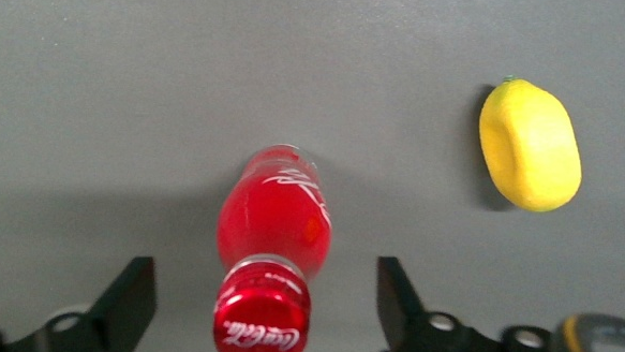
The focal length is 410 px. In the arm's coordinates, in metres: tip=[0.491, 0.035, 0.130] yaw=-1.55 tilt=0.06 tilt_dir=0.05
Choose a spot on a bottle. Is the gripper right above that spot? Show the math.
Bottle: pixel (268, 237)
Where the gripper would land: (260, 268)
Gap right in the image ≈ 0.003 m
Gap up in the image ≈ 0.015 m
Image right, in the arm's axes = (cos(yaw), sin(yaw)) = (cos(-1.55), sin(-1.55)) = (0.021, -1.000)
Image up, in the arm's axes = (-sin(yaw), cos(yaw)) = (1.000, 0.021)
Move = gap right × image right + gap up × image up = 0.003 × (0.021, -1.000) + 0.015 × (1.000, 0.021) = (0.015, -0.003) m
New position = tip + move = (0.491, 0.035) + (0.015, -0.003) = (0.506, 0.032) m
Length of the move = √(0.015² + (-0.003)²) = 0.015 m
Lined up (within 0.02 m)? 0.015 < 0.02, so yes
